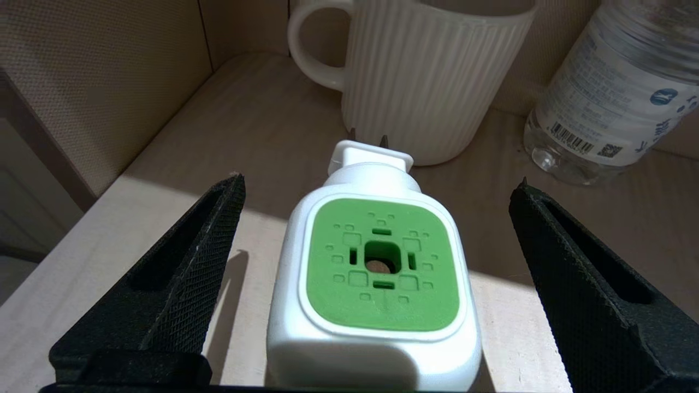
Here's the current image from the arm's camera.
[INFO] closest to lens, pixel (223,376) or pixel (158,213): Pixel (223,376).
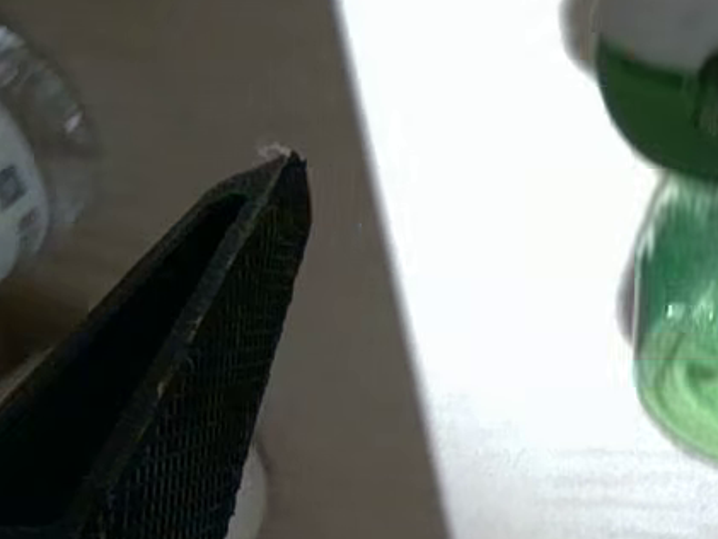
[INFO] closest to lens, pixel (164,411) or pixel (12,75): Pixel (164,411).
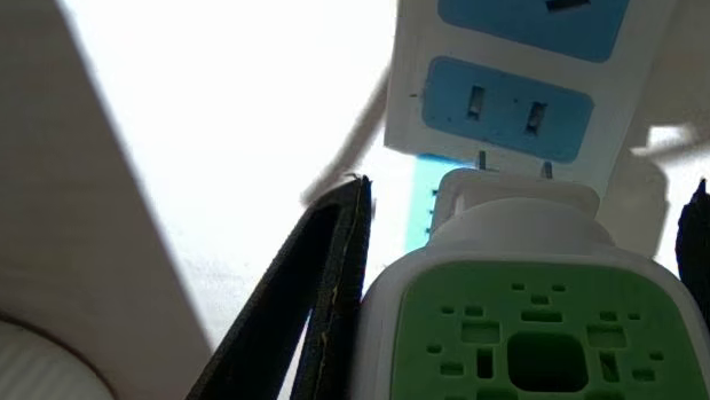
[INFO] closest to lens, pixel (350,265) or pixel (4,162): Pixel (350,265).
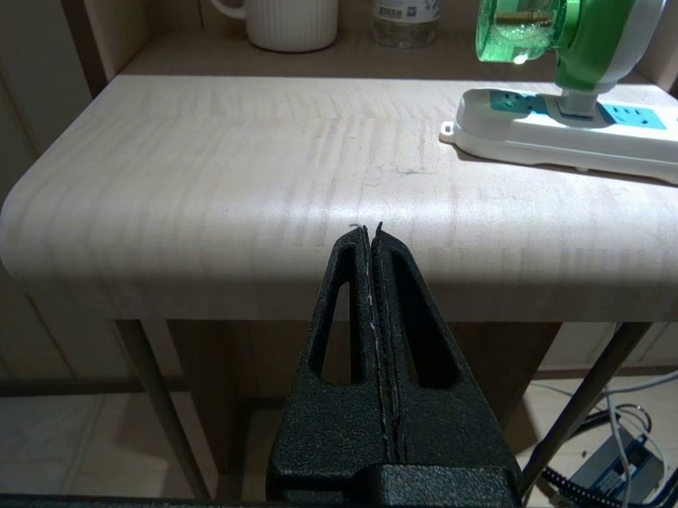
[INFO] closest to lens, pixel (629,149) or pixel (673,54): Pixel (629,149).
